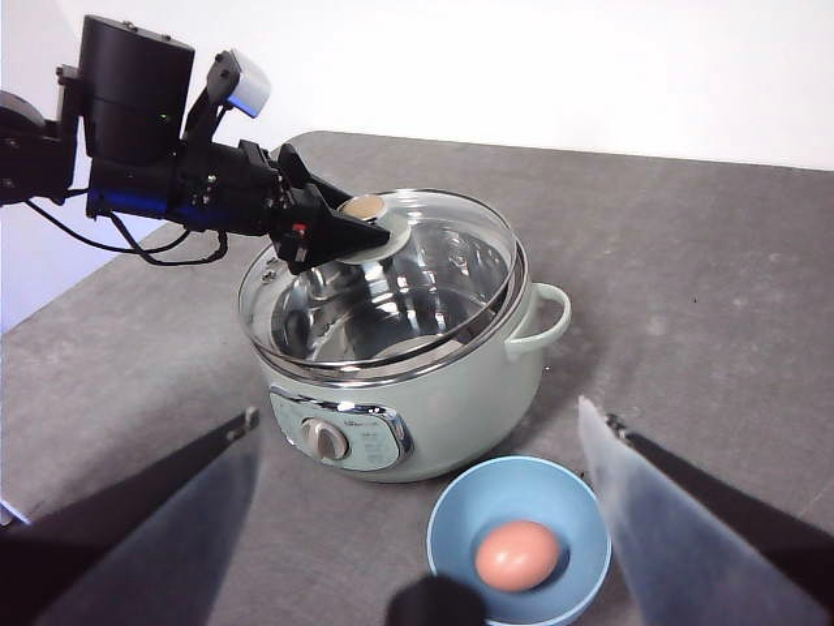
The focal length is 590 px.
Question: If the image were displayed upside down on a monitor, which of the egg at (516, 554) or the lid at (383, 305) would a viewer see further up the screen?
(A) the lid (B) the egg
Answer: B

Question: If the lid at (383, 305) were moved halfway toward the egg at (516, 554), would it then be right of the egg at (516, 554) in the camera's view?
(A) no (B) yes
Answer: A

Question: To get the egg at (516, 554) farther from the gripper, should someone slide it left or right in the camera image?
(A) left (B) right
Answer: B

